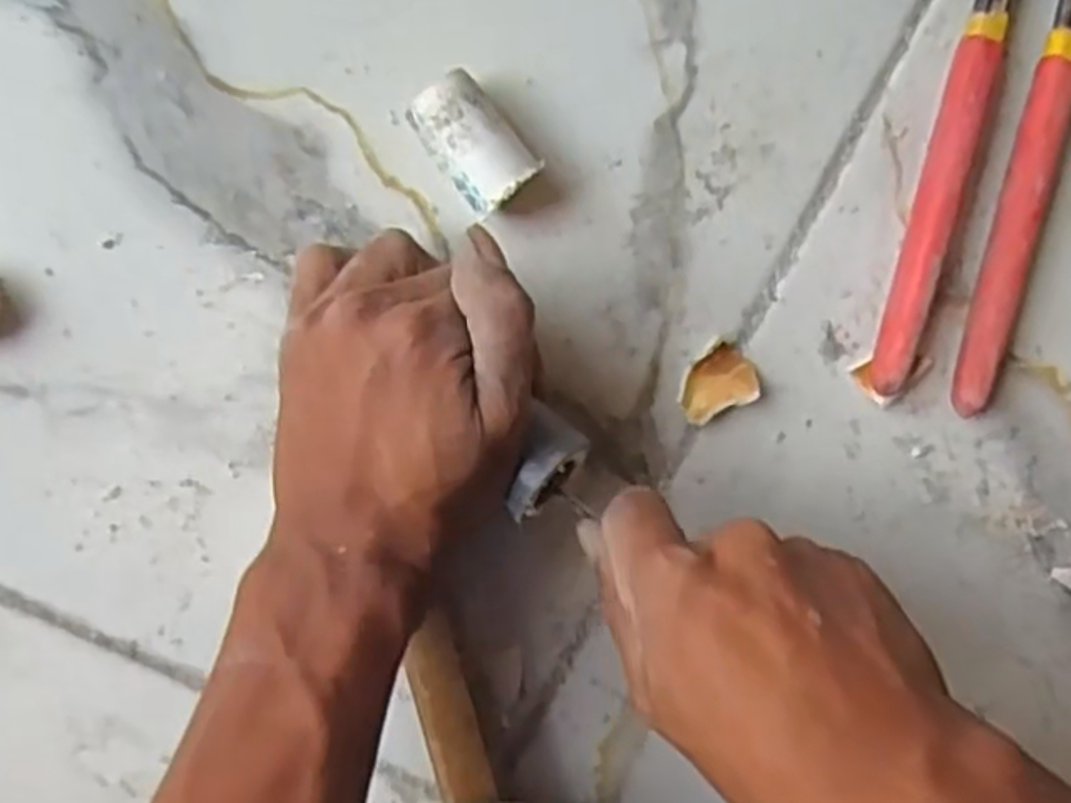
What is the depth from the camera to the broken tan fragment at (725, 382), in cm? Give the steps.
Edge pixels: (679, 402), (755, 366)
True span across the view ≈ 3.0 cm
Span in pixels = √((755 − 679)² + (402 − 366)²) = 84 px
Focal length ≈ 1060 px
Distance from the camera = focal length × true span / span in pixels = 1060 × 3.0 / 84 = 37.9 cm
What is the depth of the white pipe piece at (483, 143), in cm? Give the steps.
Edge pixels: (425, 88), (514, 194)
True span across the view ≈ 4.6 cm
Span in pixels = √((514 − 425)² + (194 − 88)²) = 138 px
Distance from the camera = focal length × true span / span in pixels = 1060 × 4.6 / 138 = 35.3 cm
